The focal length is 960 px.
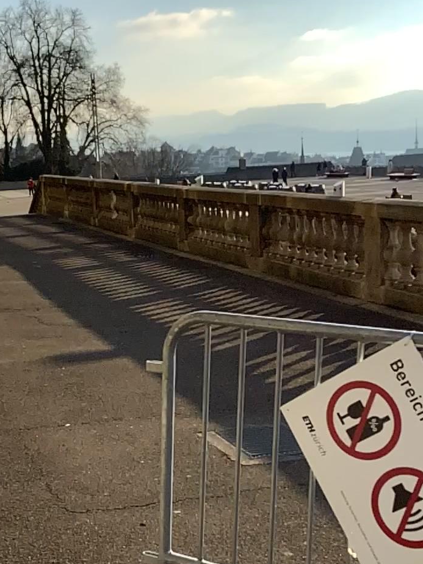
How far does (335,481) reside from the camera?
2646mm

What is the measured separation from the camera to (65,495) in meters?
4.47

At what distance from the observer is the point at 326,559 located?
150 inches

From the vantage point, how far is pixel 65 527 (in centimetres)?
409

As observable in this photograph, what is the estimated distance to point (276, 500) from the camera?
14.1ft
